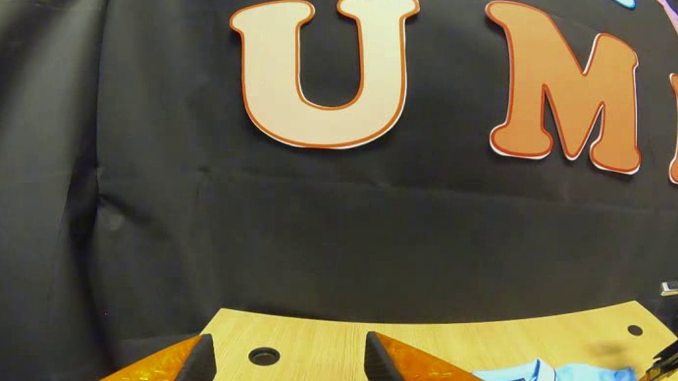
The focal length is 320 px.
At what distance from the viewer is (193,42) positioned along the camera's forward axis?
1.686ft

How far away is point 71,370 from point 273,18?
0.833m

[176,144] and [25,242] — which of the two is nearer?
[25,242]

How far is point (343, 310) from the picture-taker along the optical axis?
58.8 cm

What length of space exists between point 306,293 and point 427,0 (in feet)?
2.155

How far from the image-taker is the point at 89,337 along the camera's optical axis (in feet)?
1.239

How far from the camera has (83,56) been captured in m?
0.382

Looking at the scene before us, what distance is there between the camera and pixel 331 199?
541mm

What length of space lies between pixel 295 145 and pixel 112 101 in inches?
14.30

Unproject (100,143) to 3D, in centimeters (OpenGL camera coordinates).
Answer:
(-43.0, 11.0, -45.0)

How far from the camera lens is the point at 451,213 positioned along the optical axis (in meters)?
0.521

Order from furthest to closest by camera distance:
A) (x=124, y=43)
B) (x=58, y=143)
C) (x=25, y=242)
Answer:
(x=124, y=43)
(x=58, y=143)
(x=25, y=242)

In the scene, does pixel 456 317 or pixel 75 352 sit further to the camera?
pixel 456 317

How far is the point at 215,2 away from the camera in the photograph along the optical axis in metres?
0.494

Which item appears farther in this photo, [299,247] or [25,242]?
[299,247]

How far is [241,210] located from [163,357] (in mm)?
479

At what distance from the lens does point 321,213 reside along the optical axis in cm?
54.9

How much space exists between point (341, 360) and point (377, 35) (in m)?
0.620

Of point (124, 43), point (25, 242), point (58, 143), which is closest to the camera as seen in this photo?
point (25, 242)

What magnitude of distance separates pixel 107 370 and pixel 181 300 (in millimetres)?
248

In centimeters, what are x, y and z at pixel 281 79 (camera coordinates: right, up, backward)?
(-9.3, 21.9, -50.2)

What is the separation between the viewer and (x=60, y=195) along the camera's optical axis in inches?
14.18

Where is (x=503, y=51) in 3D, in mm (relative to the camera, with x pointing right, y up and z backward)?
(285, 266, -427)
